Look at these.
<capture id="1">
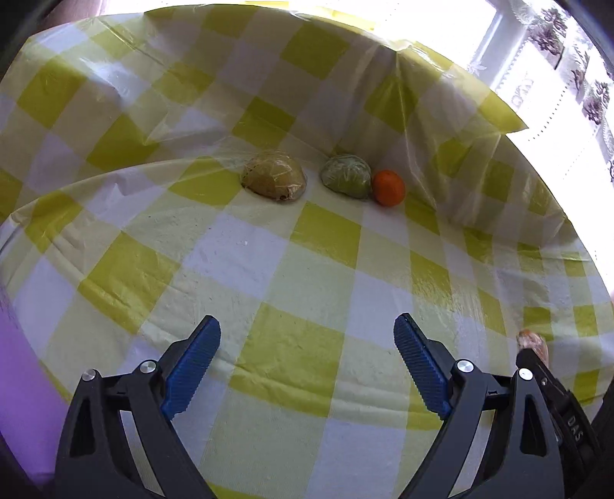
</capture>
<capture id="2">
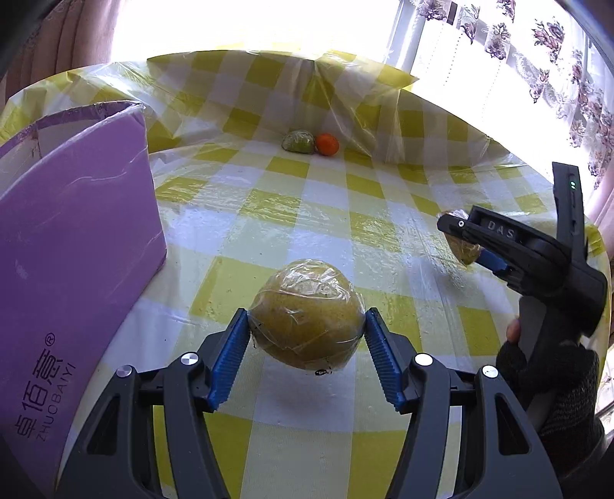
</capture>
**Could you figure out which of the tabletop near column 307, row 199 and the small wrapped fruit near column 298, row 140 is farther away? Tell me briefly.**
The more distant is the small wrapped fruit.

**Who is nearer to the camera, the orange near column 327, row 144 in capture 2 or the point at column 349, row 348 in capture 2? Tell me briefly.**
The point at column 349, row 348 in capture 2, I think.

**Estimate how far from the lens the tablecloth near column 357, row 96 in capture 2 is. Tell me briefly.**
Roughly 0.343 meters from the viewpoint.

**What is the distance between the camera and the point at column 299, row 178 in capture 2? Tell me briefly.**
0.304 meters.

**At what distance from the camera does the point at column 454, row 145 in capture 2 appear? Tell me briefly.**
About 0.389 meters.

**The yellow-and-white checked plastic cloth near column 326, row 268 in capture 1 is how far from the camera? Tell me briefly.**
Close to 0.176 meters.

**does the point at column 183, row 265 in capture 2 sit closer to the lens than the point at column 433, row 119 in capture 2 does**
Yes

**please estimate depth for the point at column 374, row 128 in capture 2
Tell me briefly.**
It's about 0.390 meters away.

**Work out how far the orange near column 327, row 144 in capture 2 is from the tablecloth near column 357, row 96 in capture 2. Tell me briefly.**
It's about 0.109 meters.

